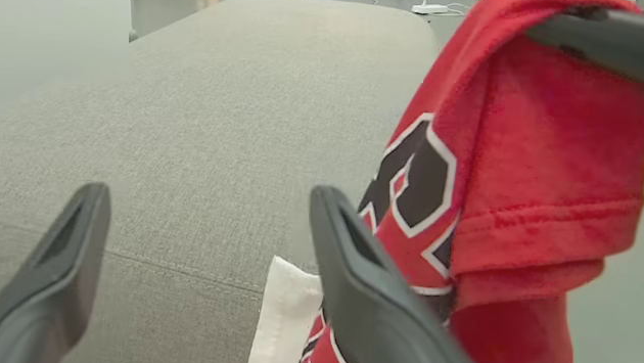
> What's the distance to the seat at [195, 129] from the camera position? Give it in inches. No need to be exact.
18 in.
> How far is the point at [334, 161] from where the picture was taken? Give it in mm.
Around 454 mm.
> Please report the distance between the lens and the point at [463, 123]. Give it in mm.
The camera is 163 mm from the point at [463, 123].
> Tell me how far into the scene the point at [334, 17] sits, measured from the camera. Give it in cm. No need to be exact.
Depth: 100 cm.
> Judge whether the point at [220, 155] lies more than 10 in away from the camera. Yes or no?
Yes
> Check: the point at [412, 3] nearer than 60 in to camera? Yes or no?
No
